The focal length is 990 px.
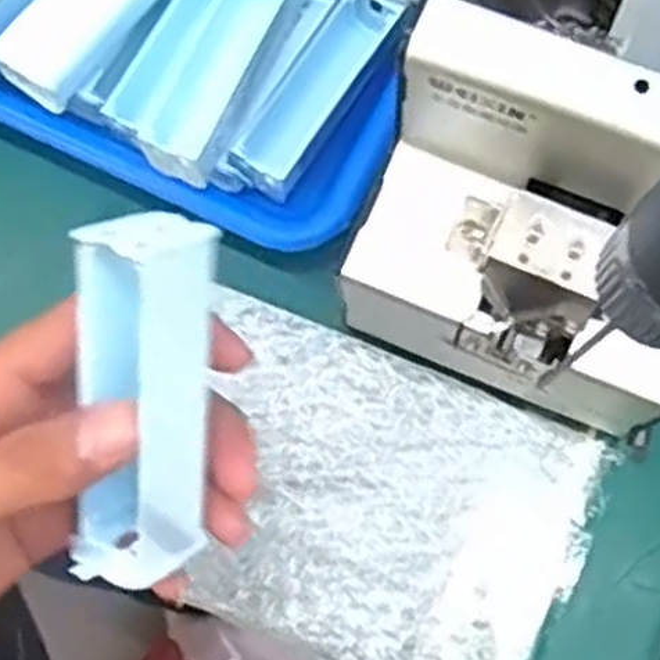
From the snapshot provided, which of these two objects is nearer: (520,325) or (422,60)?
(422,60)

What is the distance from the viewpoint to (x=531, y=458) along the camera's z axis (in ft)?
1.332

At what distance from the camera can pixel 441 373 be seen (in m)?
0.414

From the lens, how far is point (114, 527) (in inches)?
11.78

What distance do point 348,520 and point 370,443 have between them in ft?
0.106

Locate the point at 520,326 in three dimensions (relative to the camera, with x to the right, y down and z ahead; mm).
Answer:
(66, -1, 343)

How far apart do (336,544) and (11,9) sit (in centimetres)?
25.5

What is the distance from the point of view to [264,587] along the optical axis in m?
0.394

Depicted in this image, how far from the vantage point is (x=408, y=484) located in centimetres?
40.6

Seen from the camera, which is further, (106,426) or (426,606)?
(426,606)

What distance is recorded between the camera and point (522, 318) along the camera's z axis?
0.341 metres

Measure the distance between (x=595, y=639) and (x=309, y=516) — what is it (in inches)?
4.74

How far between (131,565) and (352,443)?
0.466ft

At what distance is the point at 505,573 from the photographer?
1.299ft

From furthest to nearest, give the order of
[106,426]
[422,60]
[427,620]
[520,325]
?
[427,620] → [520,325] → [422,60] → [106,426]

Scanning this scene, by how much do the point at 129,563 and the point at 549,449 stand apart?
0.190 metres

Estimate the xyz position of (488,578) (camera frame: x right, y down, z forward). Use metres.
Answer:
(0.063, 0.098, 0.396)

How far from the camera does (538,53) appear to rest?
0.966 ft

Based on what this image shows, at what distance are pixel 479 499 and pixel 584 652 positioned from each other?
0.069 m

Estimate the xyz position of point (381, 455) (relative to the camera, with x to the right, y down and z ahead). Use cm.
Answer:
(2.2, 5.1, 41.0)

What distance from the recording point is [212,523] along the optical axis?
0.303m

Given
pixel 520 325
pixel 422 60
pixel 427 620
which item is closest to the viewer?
pixel 422 60

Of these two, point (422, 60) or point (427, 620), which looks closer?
point (422, 60)
